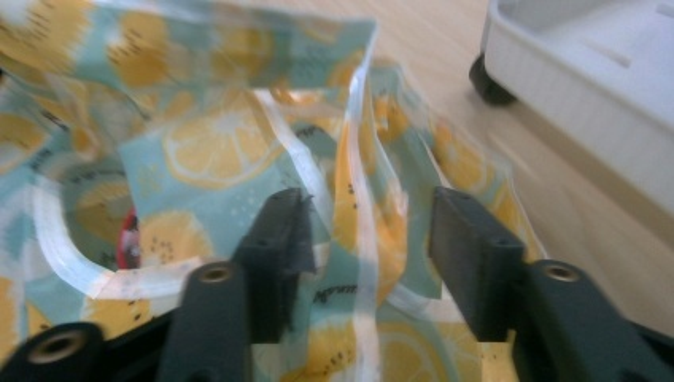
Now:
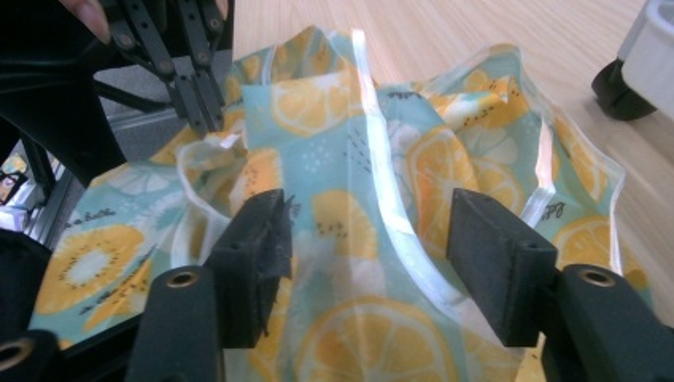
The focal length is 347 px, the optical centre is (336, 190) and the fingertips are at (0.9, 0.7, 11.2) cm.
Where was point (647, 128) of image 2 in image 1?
[520, 111]
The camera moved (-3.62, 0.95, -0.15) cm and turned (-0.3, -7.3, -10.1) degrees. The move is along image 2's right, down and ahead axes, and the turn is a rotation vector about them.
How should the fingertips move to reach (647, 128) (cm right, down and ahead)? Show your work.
Same point in image 1: (520, 111)
Lens distortion: small
Corrected for the turn = (520, 111) rotated by (0.3, 7.3, 10.1) degrees = (594, 143)
Parallax in x = 594 − 647 = -53 px
Pixels from centre = 594 − 336 = 258 px
Depth = (focal length × move right − pixels from centre × move ahead) / parallax = (347 × (-3.62) − 258 × (-0.15)) / (-53) = (-1256.14 − (-38.7)) / (-53) = -1217.44 / (-53) = 23.0 cm
Right of the camera ≈ 20.9 cm
Down from the camera ≈ -4.2 cm
From the fingertips = (right, down, depth) − fingertips = (20.9, -4.2, 23.0) − (0.9, 0.7, 11.2) = (20.0, -4.9, 11.8) cm
Between the fingers? no
